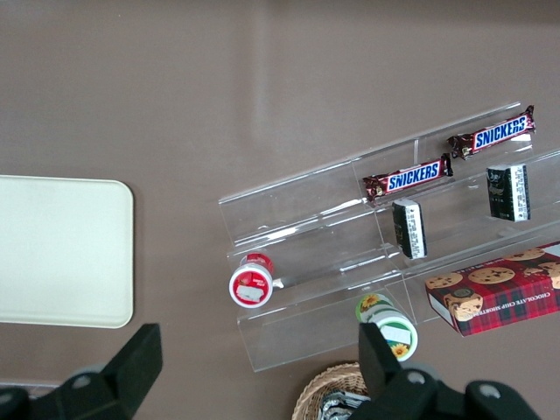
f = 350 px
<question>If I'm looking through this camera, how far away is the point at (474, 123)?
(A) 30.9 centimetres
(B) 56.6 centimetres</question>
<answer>B</answer>
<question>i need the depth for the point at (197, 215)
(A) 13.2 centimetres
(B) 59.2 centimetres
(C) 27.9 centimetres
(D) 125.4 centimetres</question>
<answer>B</answer>
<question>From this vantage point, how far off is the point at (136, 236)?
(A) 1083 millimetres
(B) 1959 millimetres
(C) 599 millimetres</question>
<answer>C</answer>
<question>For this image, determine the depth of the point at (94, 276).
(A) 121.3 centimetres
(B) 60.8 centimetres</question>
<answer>B</answer>
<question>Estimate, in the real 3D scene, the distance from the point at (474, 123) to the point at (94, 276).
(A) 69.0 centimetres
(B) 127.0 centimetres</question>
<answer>A</answer>
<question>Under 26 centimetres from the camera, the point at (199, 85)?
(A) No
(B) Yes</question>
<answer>A</answer>
